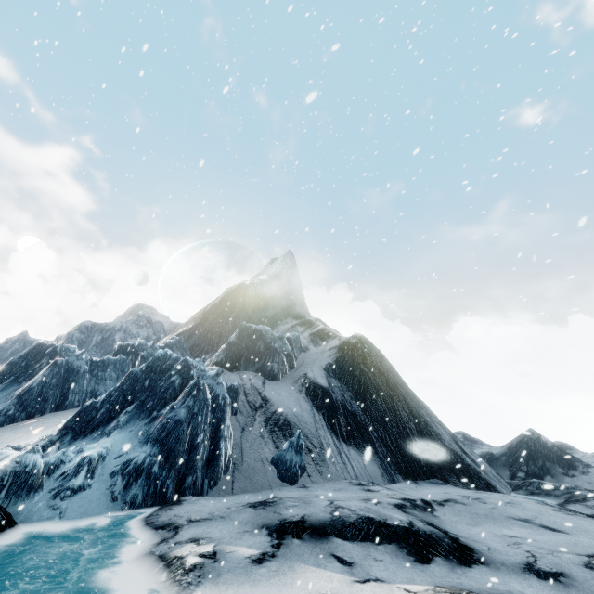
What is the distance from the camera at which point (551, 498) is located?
16.3m

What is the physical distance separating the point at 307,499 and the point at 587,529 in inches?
342

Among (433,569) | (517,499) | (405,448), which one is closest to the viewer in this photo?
(433,569)

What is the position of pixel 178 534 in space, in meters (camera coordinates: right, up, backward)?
(-2.78, -5.56, -6.97)

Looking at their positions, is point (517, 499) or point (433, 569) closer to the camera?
point (433, 569)

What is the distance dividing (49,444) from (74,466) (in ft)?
9.94

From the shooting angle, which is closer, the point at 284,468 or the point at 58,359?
the point at 284,468

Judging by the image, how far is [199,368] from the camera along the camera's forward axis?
54.2 ft

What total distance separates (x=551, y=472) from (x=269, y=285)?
38002mm

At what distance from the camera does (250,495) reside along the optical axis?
11219 millimetres

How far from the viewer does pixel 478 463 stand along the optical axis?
1994 cm

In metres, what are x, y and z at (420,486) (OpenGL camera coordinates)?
(6.19, -9.48, -14.83)

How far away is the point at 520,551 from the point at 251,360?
57.0 ft

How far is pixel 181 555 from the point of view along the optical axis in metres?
5.80

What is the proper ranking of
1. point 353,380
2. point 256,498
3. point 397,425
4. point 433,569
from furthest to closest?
point 353,380 > point 397,425 > point 256,498 > point 433,569

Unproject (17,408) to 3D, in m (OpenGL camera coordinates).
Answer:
(-17.18, -6.87, -18.23)

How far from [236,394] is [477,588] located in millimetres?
13918

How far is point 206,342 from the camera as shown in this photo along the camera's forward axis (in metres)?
35.9

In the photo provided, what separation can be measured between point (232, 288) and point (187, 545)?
44.2 metres

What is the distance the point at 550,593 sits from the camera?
5.42 metres

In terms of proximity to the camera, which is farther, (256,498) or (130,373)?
(130,373)

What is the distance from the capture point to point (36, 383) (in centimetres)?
1967

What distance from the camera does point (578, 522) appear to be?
986cm
